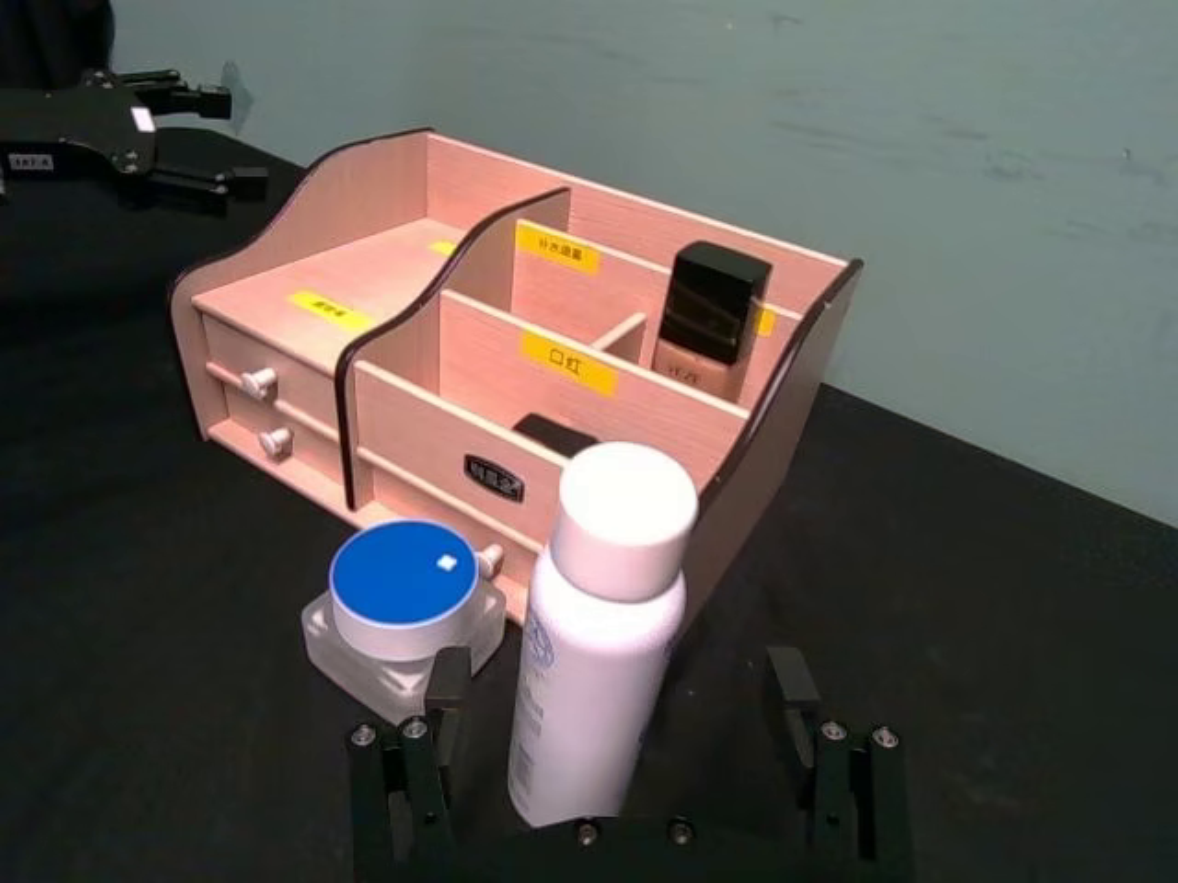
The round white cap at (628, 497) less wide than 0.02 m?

no

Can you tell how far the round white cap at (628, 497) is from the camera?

0.17 m

